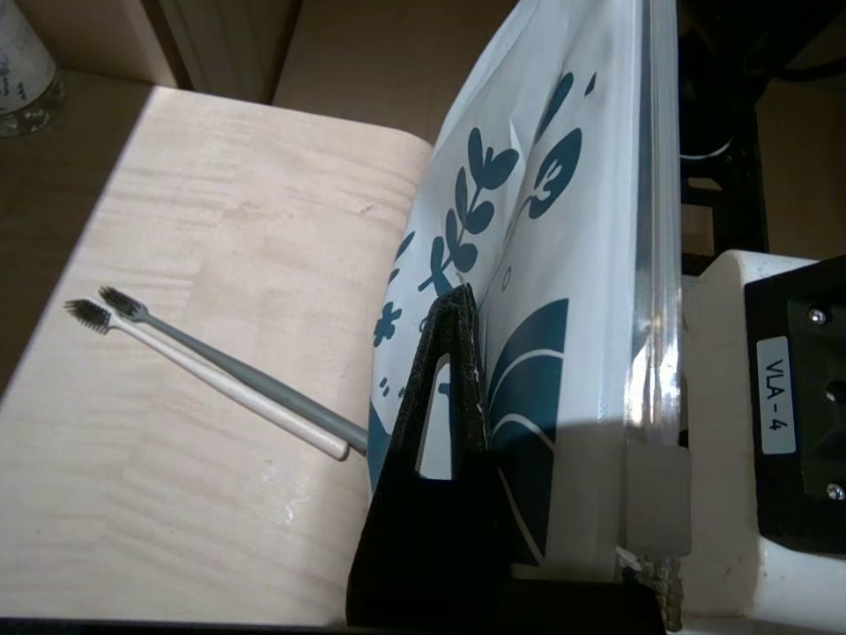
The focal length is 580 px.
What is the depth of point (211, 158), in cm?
37.7
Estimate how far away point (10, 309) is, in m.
0.328
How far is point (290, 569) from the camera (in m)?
0.286
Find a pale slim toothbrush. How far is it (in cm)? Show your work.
Pixel: (90, 311)
Opposite edges: (69, 301), (346, 455)
Size in the image = √((346 − 69)² + (455 − 301)²) = 317 px
Real size ≈ 17.7 cm
Distance = focal length × real size ÷ size in the image = 580 × 17.7 ÷ 317 = 32.4 cm
